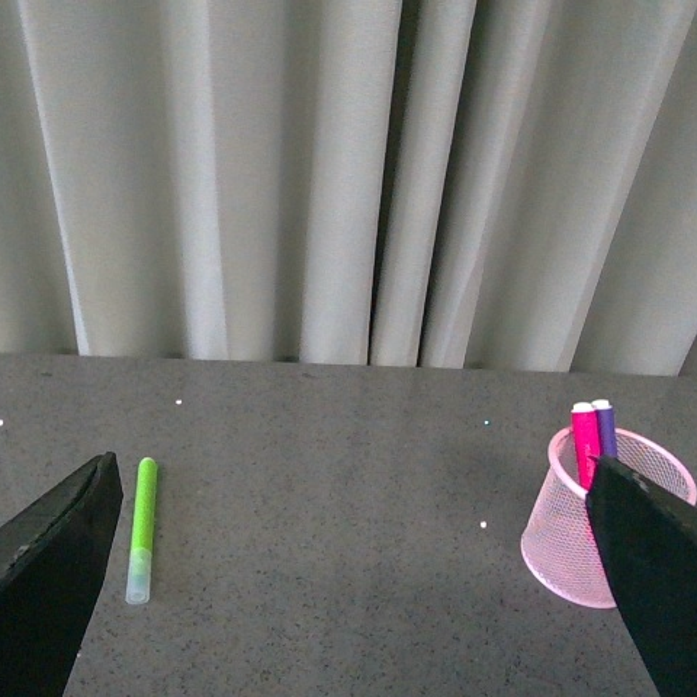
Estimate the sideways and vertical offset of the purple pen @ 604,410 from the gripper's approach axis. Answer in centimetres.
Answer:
Right by 19.0 centimetres, down by 14.6 centimetres
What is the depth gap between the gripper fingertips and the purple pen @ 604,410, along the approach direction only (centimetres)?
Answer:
Approximately 22.6 centimetres
